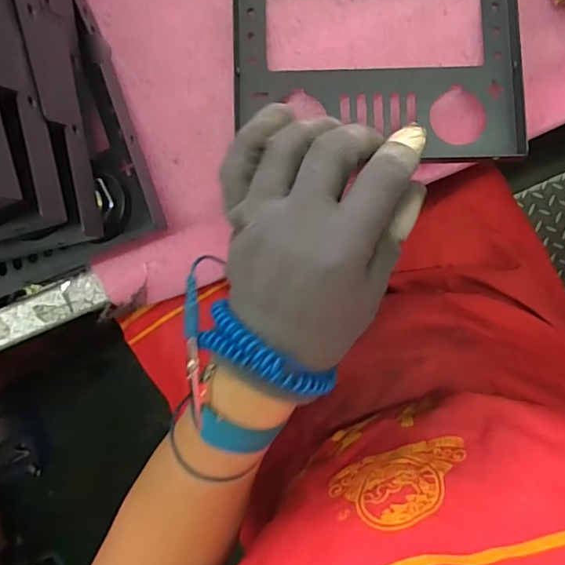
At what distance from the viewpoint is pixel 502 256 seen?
0.444 meters

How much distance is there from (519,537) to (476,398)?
8.9 cm

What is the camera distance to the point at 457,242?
467 mm

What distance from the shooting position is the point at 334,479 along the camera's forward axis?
297 millimetres

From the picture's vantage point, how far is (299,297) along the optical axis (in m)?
0.217

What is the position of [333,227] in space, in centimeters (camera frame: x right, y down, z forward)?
(2.3, -2.4, 20.6)

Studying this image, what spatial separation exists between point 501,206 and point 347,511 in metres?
0.342

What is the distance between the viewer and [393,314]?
41.0 cm

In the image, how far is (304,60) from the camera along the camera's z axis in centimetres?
26.7

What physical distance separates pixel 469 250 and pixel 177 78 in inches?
12.32

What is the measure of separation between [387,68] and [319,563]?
0.850 ft

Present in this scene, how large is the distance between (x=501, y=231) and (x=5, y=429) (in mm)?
1029

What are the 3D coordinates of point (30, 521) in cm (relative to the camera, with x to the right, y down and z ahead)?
(-50.4, 48.7, 117.8)

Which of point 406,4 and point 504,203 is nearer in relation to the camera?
point 406,4

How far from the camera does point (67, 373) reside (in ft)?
3.906

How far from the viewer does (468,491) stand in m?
0.249

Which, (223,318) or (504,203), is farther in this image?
(504,203)

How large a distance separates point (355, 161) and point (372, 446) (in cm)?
18.0

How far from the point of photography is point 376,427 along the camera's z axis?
32.1 cm

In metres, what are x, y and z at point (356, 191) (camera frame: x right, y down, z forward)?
(0.034, -0.040, 0.211)

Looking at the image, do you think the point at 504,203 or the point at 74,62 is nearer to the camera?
the point at 74,62
